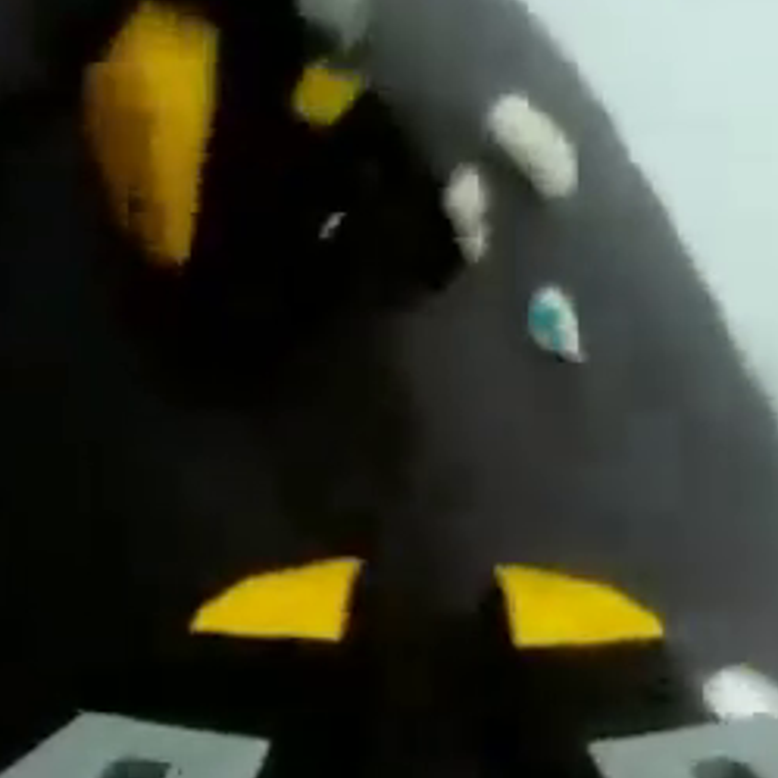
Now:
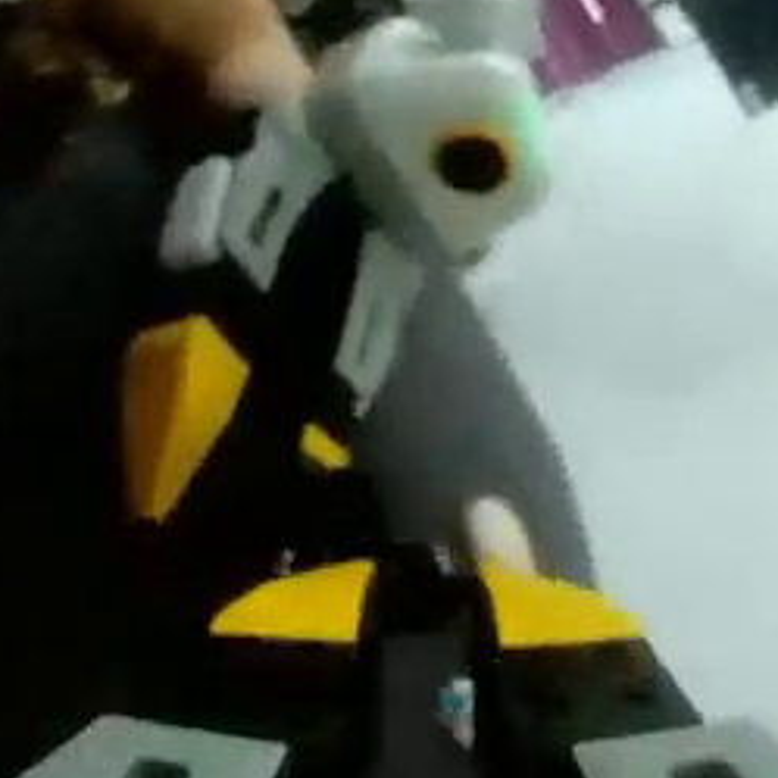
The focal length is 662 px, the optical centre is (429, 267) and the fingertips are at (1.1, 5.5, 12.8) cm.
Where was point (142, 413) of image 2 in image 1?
[119, 148]
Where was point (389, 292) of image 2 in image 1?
out of view
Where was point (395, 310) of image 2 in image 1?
out of view
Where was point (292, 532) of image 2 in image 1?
[333, 199]
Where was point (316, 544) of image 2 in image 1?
[360, 213]
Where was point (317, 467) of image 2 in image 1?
[322, 120]
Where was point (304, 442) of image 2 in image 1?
[301, 99]
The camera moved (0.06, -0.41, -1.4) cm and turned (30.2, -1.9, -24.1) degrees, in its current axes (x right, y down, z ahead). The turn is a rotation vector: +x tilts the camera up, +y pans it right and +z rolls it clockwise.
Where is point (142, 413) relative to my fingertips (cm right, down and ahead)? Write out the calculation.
In image 1: (119, 148)
Lens distortion: too large to triangulate
Depth by eye: about 14.4 cm
Right of the camera: about -6.8 cm
Down from the camera: about 3.5 cm
From the fingertips = (right, down, depth) - fingertips = (-6.8, 3.5, 14.4) - (1.1, 5.5, 12.8) = (-7.9, -2.0, 1.6) cm
Between the fingers? no
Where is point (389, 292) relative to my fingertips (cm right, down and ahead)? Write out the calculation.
In image 1: out of view, so can't triangulate
Depth by eye: about 22.8 cm
Right of the camera = (x - centre x) * depth / focal length = (389 - 429) * 22.8 / 662 = -1.4 cm
Down from the camera = (y - centre y) * depth / focal length = (292 - 267) * 22.8 / 662 = 0.9 cm
From the fingertips = (right, down, depth) - fingertips = (-1.4, 0.9, 22.8) - (1.1, 5.5, 12.8) = (-2.5, -4.6, 10.0) cm
Between the fingers? no
